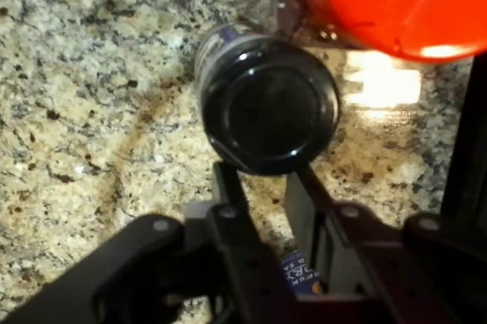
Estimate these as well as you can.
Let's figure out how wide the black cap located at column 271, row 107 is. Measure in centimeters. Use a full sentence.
In reality, the black cap located at column 271, row 107 is 4.3cm wide.
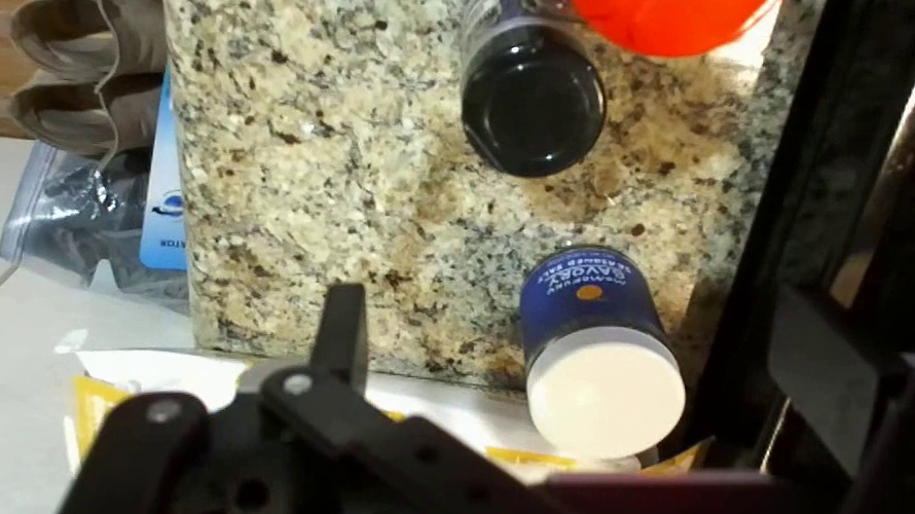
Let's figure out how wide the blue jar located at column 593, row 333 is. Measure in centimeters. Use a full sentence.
In reality, the blue jar located at column 593, row 333 is 5.9cm wide.
